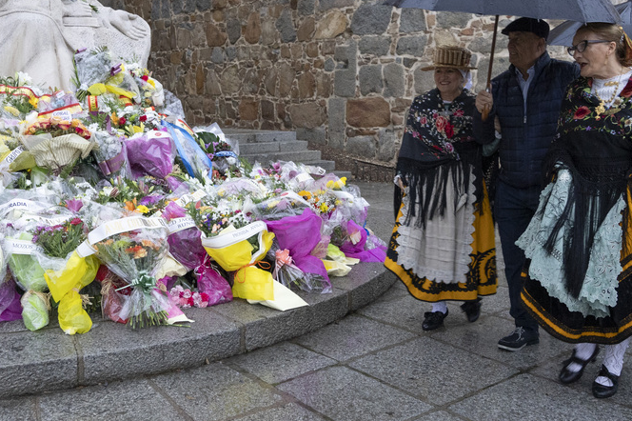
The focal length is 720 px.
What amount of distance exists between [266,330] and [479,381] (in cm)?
95

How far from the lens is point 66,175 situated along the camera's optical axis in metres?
3.98

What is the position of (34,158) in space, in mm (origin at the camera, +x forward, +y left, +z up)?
(3867, 1554, 286)

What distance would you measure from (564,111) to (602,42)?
0.30m

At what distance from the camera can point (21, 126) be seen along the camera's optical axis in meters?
3.88

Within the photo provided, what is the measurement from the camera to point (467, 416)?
2670mm

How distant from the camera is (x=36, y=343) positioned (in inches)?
115

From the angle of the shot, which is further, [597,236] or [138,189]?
[138,189]

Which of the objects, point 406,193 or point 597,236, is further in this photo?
point 406,193

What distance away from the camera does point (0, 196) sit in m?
3.51

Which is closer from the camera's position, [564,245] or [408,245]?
[564,245]

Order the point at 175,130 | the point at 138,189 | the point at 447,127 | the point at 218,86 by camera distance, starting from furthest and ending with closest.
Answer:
1. the point at 218,86
2. the point at 175,130
3. the point at 138,189
4. the point at 447,127

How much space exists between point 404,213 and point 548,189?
0.86 meters

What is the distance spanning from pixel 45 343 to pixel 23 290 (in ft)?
1.48

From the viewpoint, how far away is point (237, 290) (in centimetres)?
355

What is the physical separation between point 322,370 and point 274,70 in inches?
271

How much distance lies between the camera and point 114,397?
2.74 m

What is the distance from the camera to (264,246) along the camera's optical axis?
3.58m

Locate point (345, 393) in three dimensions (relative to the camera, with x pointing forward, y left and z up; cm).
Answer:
(284, -11, -70)

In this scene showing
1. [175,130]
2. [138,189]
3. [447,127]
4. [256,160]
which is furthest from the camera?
[256,160]

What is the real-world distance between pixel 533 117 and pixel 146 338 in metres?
1.87

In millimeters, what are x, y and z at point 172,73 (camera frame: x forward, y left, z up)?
(11389, 2328, 2218)

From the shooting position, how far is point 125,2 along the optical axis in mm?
12597
